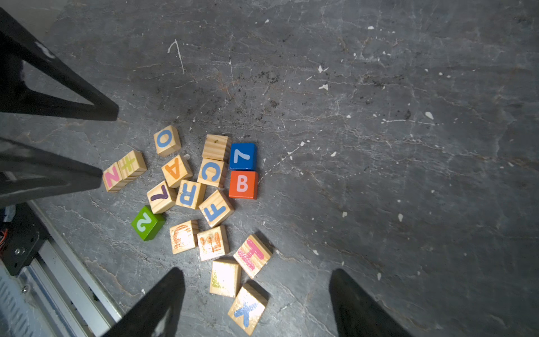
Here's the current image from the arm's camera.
From the lens, the wooden block near (253, 255) is about 19.7 centimeters away.
Measured left/right from the fingertips, the wooden block near (253, 255) sits 0.8 centimeters left.
